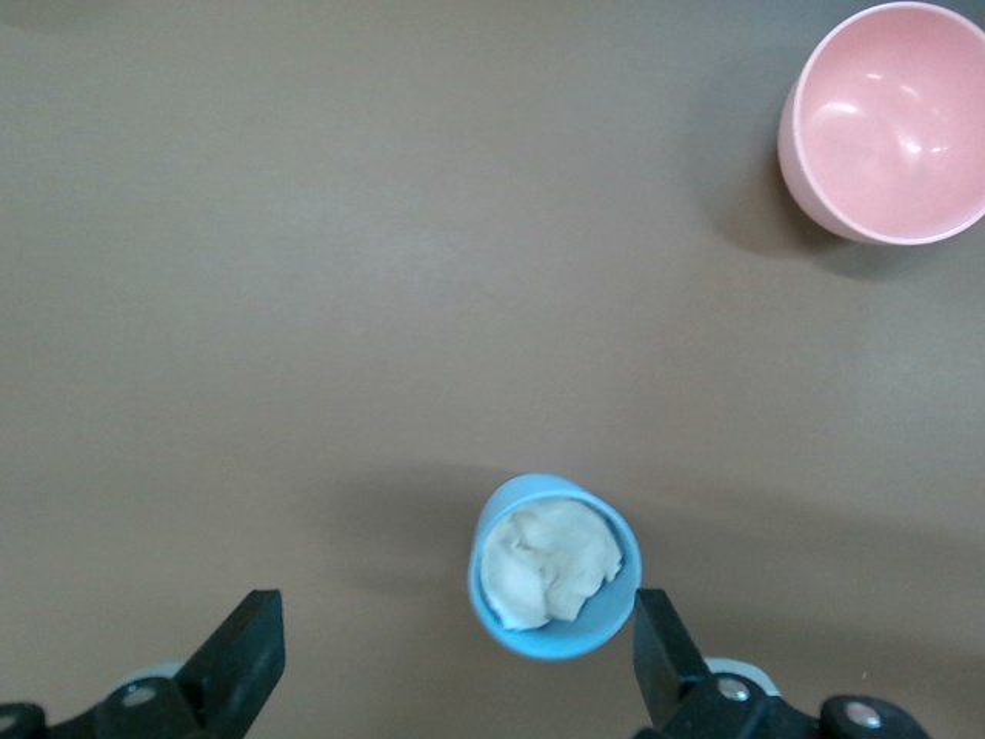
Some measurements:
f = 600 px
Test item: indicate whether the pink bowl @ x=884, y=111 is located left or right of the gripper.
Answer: Hmm, right.
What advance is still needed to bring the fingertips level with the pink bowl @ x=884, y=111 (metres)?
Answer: Close to 0.221 m.
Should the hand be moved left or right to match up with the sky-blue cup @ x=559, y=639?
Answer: Confirmed: right.
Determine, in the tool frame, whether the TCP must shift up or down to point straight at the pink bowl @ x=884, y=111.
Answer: It's up.
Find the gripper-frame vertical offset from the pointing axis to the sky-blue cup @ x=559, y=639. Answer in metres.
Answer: Move 0.075 m down.
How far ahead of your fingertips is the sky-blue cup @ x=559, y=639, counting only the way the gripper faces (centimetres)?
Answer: About 11.6 cm, forward only.
